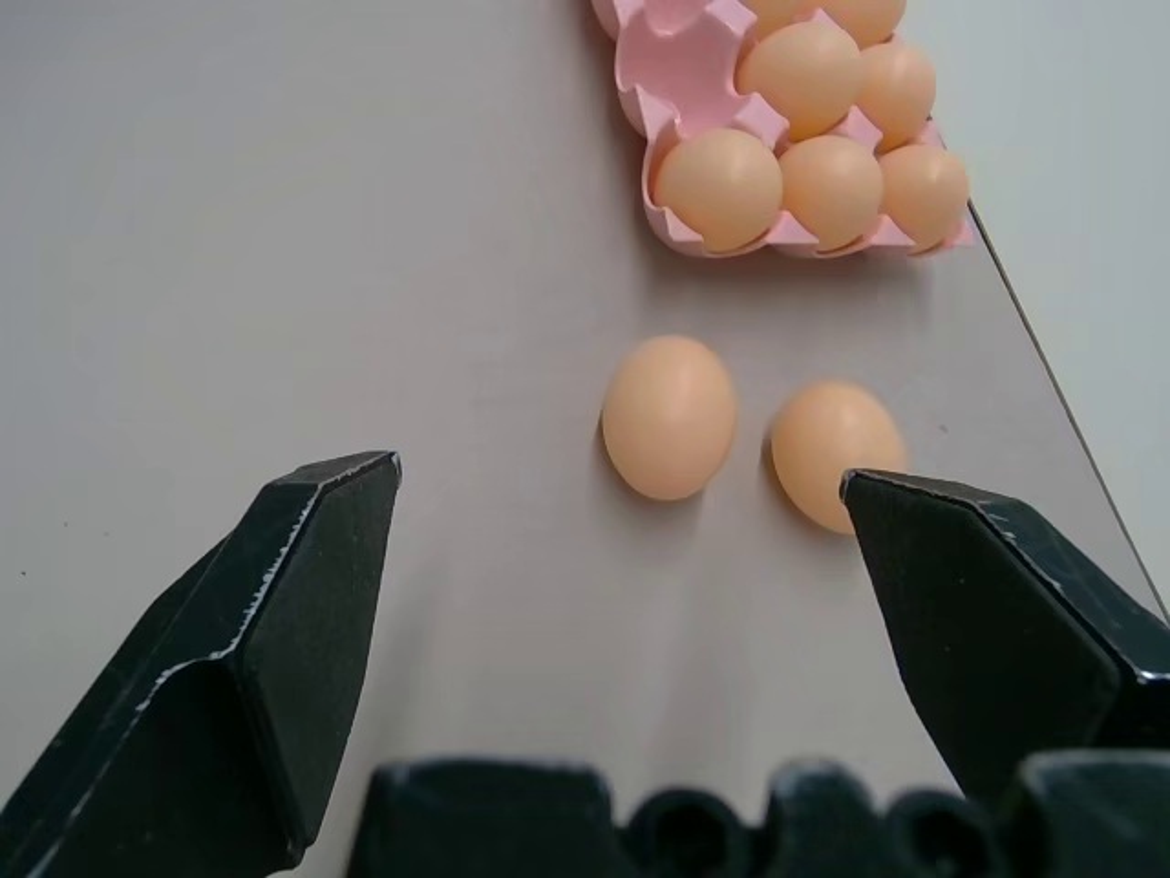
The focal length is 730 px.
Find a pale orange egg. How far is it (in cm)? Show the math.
Pixel: (807, 68)
Edge pixels: (766, 37), (848, 113)
Span in pixels = √((848 − 766)² + (113 − 37)²) = 112 px
Actual span ≈ 4.0 cm
Depth = focal length × actual span / span in pixels = 730 × 4.0 / 112 = 26.1 cm
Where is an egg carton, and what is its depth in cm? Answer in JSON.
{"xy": [680, 46], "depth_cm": 24.2}
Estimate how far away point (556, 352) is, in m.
0.218
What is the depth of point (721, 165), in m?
0.223
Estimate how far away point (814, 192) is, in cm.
23.8
